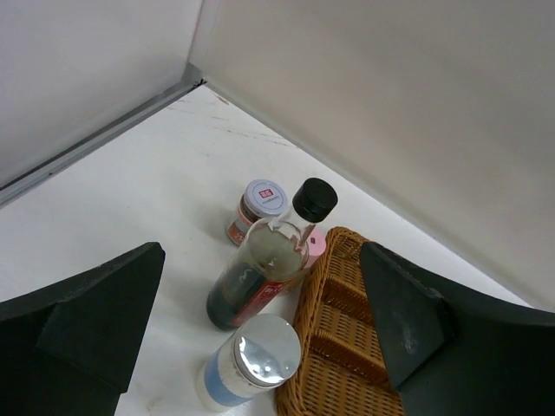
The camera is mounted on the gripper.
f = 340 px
<question>From the camera, how far is the surface at (190, 156)?</question>
<answer>I'd say 0.580 m.</answer>
<question>Work out whether the surface at (48, 19) or the black-capped bottle at (273, 260) is the more distant one.</question>
<answer>That would be the surface at (48, 19).</answer>
<question>For the surface at (215, 255) and the surface at (522, 386), how much farther from the camera is the first?</question>
<answer>About 0.427 m.</answer>
<question>The tray at (347, 347) and the surface at (446, 86): which one is nearer to the camera?</question>
<answer>Pretty sure it's the tray at (347, 347).</answer>
<question>Is the surface at (221, 64) more remote from the camera than the surface at (163, 337)? Write 1 for yes and 0 for no.</question>
<answer>1</answer>
